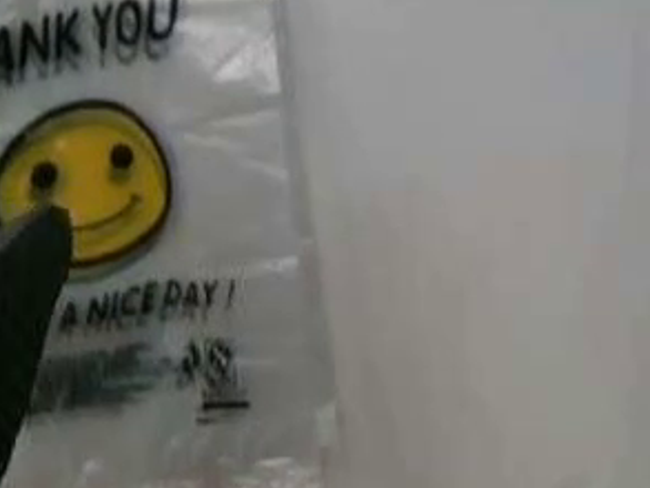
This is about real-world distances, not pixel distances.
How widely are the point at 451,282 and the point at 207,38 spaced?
0.220 meters

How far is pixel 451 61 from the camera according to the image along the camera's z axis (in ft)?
1.615

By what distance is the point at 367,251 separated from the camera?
528 millimetres

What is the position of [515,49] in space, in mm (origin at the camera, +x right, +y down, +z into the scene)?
(129, -99, 491)

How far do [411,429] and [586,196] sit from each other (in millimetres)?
186

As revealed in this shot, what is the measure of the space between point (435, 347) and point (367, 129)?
5.41 inches

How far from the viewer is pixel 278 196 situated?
50.3 cm

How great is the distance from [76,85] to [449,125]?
0.256 m

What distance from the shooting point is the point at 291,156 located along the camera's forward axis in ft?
1.639

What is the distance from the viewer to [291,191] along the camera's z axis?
0.505 meters

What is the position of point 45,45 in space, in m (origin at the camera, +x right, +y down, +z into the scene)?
(-0.187, -0.099, 0.466)

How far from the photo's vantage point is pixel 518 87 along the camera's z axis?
0.498 m

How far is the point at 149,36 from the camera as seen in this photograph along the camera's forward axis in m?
0.466

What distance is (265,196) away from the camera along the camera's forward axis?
502mm

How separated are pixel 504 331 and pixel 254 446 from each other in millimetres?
201

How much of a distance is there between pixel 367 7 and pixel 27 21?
0.226 meters

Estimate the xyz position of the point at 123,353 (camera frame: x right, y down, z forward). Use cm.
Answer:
(-14.8, 6.0, 52.1)

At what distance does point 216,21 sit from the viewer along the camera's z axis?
1.530 ft
